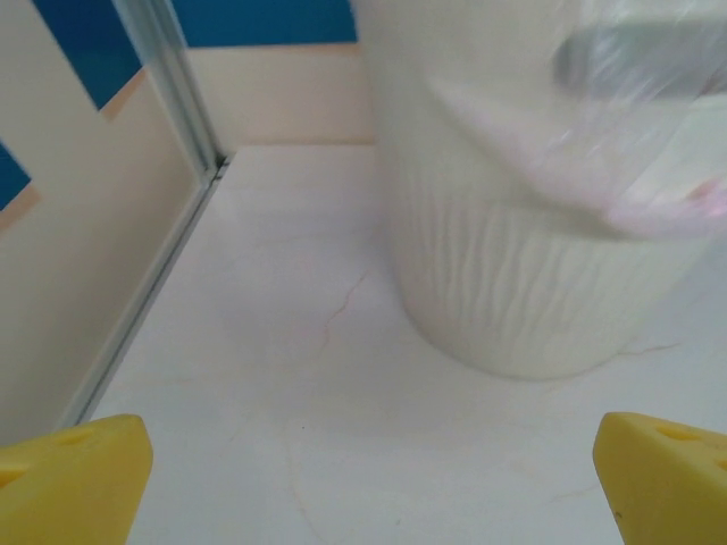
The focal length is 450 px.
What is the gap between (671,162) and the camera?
178mm

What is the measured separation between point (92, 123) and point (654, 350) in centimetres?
54.7

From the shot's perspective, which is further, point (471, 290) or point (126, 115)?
point (126, 115)

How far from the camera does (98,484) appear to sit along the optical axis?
0.080m

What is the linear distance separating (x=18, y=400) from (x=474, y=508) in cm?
37.1

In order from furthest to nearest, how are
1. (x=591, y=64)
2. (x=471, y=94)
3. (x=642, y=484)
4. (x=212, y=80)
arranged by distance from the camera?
(x=212, y=80), (x=471, y=94), (x=591, y=64), (x=642, y=484)

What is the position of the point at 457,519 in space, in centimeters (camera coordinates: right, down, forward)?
(6.2, 16.4, 29.3)

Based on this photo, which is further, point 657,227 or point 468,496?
point 468,496

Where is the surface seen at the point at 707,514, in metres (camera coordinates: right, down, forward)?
(0.052, 0.037, 0.067)

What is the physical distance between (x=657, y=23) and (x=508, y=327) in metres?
0.199

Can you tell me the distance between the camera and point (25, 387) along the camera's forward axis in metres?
0.374

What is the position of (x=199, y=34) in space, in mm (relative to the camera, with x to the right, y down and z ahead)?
(-191, -274, 512)

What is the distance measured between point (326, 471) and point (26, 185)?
0.335 meters

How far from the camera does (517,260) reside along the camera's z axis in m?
0.243

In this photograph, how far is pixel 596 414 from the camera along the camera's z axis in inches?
12.95

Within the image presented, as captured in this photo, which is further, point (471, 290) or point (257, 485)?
point (257, 485)

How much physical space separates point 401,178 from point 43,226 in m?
0.326

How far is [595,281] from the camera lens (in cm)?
24.5

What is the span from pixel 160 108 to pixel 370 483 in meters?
0.478

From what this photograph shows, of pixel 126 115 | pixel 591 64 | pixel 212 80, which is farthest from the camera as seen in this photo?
pixel 212 80

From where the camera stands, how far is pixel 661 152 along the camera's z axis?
174 mm

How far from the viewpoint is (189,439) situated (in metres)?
0.347

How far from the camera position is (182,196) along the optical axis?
0.581m
